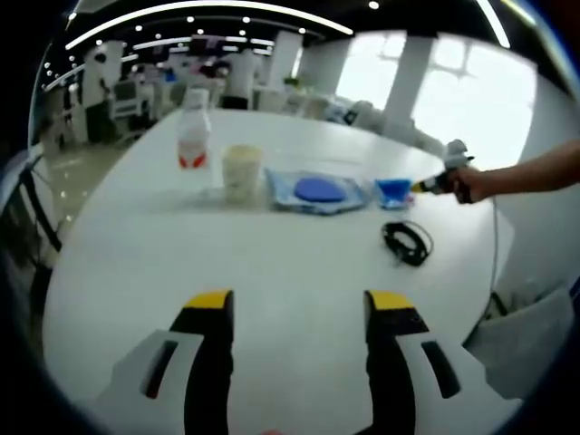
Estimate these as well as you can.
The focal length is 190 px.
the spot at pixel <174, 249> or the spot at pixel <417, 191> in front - the spot at pixel <174, 249>
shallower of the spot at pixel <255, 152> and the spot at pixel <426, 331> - the spot at pixel <426, 331>
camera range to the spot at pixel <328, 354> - 6.1 inches
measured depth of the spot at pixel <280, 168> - 17.3 inches
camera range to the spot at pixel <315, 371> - 5.4 inches
